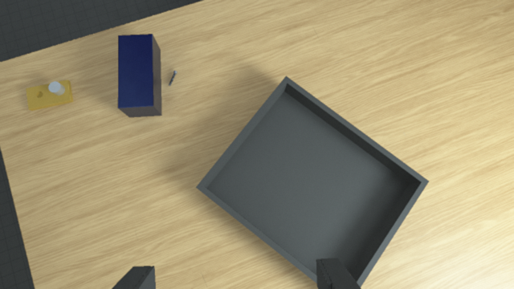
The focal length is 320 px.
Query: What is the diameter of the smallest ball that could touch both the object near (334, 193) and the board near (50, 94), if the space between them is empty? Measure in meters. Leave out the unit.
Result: 0.25
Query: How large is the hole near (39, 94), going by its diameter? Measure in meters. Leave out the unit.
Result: 0.01
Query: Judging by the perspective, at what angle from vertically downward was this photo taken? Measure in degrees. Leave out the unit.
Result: 12
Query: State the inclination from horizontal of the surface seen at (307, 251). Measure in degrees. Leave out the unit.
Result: 0
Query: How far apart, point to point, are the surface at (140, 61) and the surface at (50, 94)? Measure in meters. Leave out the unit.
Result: 0.16
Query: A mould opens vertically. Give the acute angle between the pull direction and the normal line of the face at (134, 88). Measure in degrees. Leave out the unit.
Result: 0
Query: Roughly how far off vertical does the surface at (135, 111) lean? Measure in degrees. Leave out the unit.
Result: 1
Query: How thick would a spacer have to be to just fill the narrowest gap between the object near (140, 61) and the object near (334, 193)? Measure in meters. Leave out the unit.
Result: 0.12
